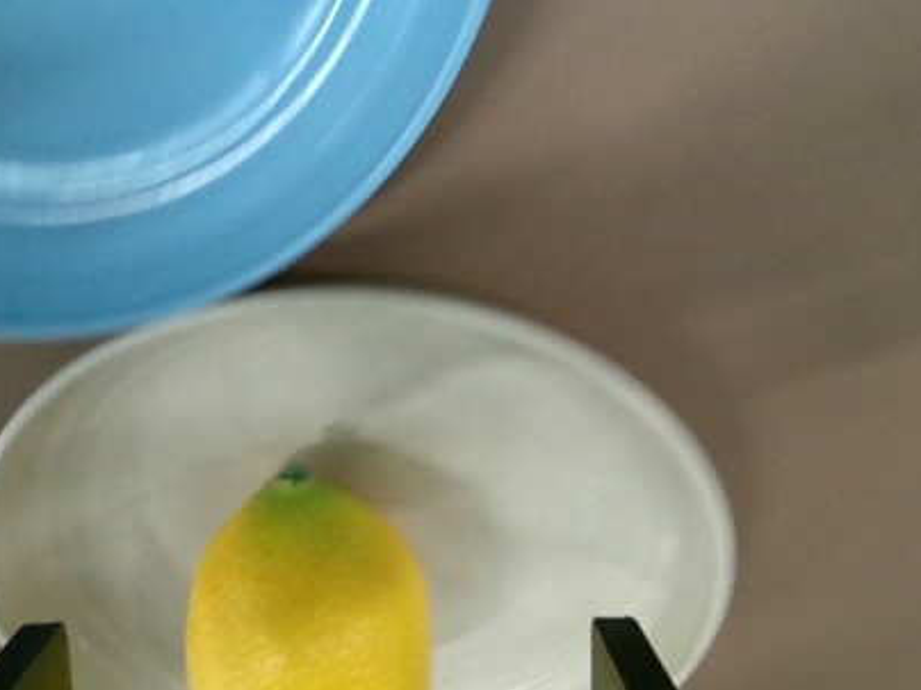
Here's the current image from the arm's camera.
### Distance the end effector must still advance to draw even with the lemon seen at x=308, y=645? No need to be exact.
Approximately 1 inch

